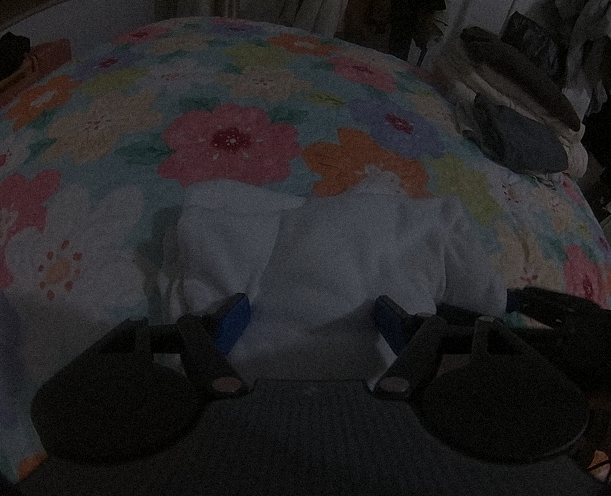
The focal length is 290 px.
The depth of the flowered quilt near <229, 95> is 352 millimeters.
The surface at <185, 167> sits 256 millimeters from the camera.
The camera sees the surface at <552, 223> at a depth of 369 millimeters.
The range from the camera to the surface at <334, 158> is 309 millimeters.
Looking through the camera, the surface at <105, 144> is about 251 millimeters away.
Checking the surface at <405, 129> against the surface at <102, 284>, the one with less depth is the surface at <102, 284>.
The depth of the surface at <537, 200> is 396 millimeters.
